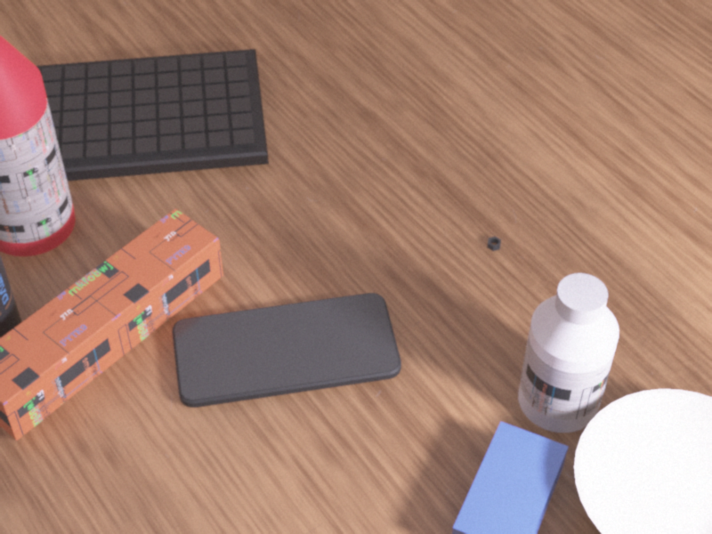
How far away from the viewer does the box at [102, 318] sit? Use a full sentence.
Measured from the camera, the box at [102, 318] is 815 millimeters away.
What distance separates the phone at [284, 350] from the camera? Use a full sentence.
Seen from the camera, the phone at [284, 350] lies at a depth of 840 millimeters.
Report the depth value at the bottle at [568, 356]. Use a full sentence.
The estimated depth of the bottle at [568, 356] from the camera is 749 millimeters.
